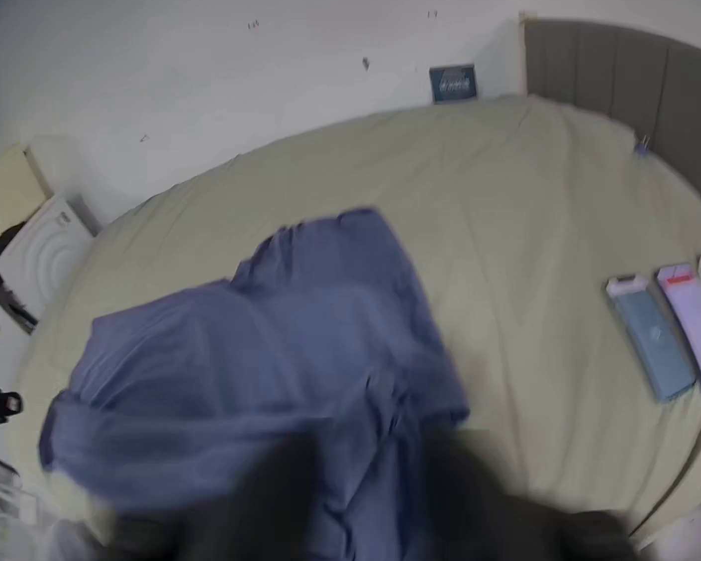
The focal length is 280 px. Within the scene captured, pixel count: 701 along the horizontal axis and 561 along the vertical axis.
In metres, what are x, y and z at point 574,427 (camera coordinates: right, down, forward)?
(0.174, 0.112, 0.152)

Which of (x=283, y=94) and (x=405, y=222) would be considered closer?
(x=405, y=222)

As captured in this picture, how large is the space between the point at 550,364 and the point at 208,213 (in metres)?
0.687

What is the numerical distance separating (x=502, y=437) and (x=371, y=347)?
131 mm

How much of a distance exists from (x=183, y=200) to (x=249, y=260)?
598mm

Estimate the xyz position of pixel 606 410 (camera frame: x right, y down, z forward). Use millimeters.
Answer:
(209, 102, 149)

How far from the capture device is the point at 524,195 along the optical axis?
0.346 meters

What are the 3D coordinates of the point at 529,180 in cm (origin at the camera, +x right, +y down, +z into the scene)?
(27.3, -16.1, 36.4)

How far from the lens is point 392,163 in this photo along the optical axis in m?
0.504

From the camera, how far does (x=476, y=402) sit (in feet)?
0.639

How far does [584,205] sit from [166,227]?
89.3cm

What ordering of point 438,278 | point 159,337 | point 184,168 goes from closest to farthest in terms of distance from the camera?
point 438,278
point 159,337
point 184,168

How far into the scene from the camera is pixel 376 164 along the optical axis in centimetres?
51.9

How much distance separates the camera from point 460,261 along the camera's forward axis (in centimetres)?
29.8

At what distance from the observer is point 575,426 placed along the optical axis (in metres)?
0.152

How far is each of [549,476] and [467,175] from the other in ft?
1.377

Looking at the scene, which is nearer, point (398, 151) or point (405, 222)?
point (405, 222)

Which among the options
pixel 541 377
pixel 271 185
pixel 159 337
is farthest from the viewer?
pixel 271 185

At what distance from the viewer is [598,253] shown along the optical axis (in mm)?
248

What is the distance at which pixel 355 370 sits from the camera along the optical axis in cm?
22.6

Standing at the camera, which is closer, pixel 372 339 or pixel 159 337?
pixel 372 339

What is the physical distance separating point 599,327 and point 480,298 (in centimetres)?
12.8

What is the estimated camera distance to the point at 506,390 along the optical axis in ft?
0.633
